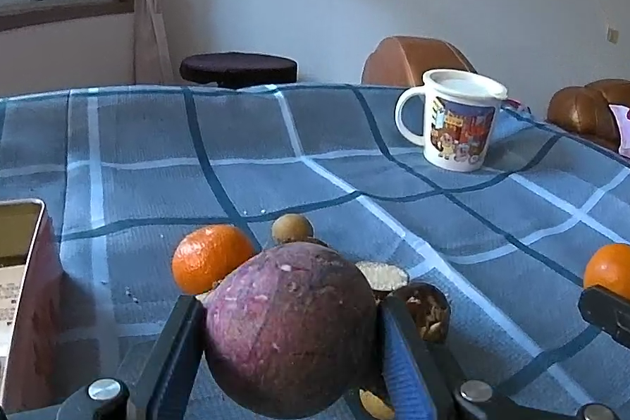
1. Find the open tin box at (x=39, y=272) in the image. Is the big purple fruit at (x=291, y=329) to the right or left of it?
right
2. Is the width of the big purple fruit at (x=291, y=329) smaller than 20 mm? (yes/no)
no
3. Along the camera's depth axis, is the open tin box at (x=39, y=272) farther or closer than the big purple fruit at (x=291, y=329)?
farther
